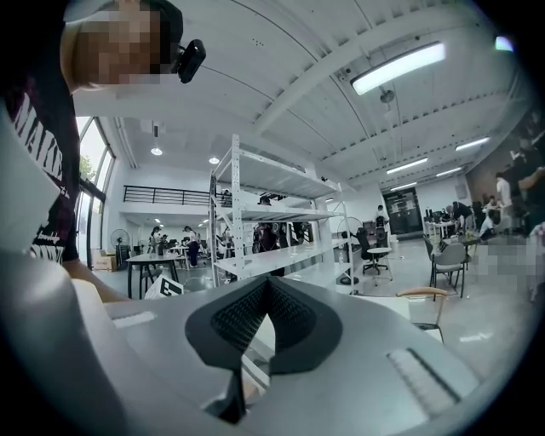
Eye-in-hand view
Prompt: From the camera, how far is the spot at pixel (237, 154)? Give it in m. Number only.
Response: 0.858

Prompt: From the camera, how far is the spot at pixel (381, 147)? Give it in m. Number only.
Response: 2.363

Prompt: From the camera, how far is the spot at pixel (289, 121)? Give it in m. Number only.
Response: 1.776

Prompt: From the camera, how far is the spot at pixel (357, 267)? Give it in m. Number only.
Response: 2.983

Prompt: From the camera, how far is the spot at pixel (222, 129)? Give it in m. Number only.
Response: 1.530

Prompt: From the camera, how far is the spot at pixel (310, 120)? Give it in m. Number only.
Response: 1.768

